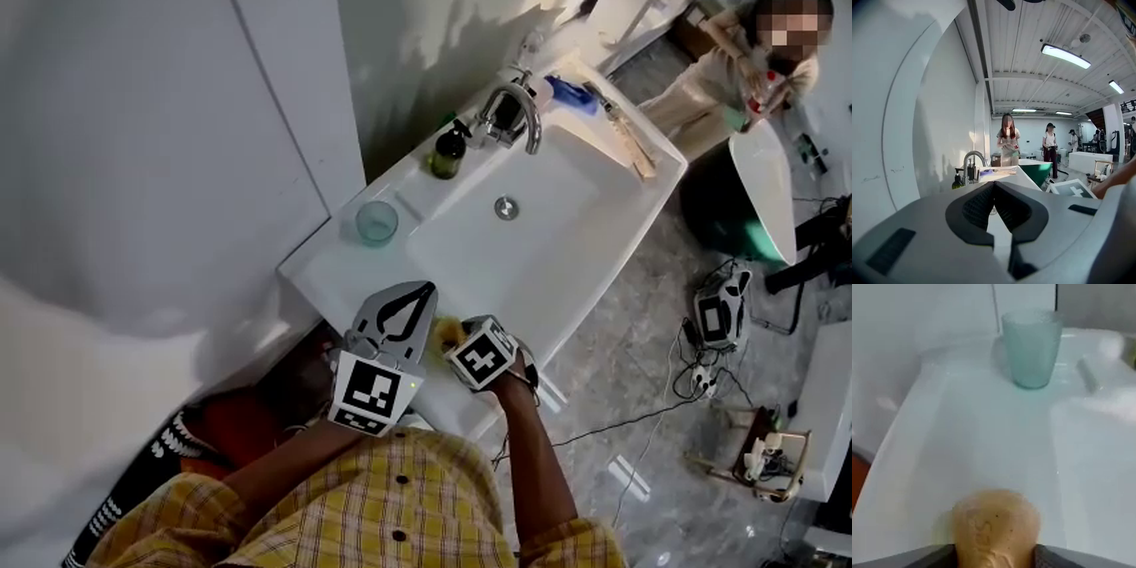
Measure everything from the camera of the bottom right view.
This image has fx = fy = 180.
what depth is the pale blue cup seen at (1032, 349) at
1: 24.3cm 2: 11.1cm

1: 24.3cm

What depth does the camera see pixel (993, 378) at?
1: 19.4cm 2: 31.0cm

2: 31.0cm

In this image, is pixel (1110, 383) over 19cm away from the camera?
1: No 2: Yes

2: Yes

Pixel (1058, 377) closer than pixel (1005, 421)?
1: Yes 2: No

2: No

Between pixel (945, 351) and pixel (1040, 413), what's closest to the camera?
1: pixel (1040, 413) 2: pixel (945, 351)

1: pixel (1040, 413)

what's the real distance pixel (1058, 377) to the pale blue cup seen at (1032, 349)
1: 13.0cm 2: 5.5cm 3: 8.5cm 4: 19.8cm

3: 8.5cm

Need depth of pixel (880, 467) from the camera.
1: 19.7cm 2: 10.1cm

1: 19.7cm

